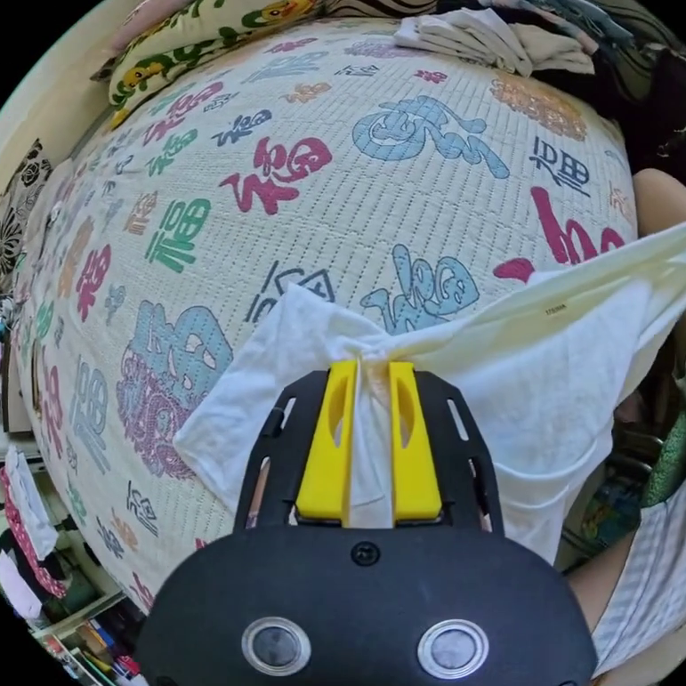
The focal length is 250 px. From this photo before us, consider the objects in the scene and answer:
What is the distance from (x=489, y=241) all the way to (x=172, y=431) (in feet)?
1.22

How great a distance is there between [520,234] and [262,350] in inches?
10.42

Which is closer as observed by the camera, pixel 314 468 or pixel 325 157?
pixel 314 468

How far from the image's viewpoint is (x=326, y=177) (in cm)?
23.2

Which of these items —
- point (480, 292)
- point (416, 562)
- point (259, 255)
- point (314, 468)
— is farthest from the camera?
point (259, 255)

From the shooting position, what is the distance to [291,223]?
0.753 feet

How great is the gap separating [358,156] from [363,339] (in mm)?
205

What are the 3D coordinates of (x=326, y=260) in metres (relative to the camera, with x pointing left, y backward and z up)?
(0.016, -0.216, 0.073)

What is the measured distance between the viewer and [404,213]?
0.21 meters

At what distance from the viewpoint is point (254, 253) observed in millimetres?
232

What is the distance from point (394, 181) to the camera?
8.58 inches

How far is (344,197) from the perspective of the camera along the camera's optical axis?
22.4cm

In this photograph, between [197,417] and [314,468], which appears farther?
[197,417]

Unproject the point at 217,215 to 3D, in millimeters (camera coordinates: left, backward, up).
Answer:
(147, -252, 146)

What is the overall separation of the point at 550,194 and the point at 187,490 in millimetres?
517

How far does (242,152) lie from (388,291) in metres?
0.28

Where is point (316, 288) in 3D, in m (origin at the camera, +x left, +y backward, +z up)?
(0.023, -0.214, 0.047)

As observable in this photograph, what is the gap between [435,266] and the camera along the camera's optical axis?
0.20 meters

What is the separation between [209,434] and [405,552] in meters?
0.22

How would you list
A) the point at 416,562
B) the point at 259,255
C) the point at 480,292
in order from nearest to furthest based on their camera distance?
the point at 416,562
the point at 480,292
the point at 259,255

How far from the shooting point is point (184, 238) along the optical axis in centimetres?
25.8

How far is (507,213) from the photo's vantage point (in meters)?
0.19

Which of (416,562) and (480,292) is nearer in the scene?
(416,562)
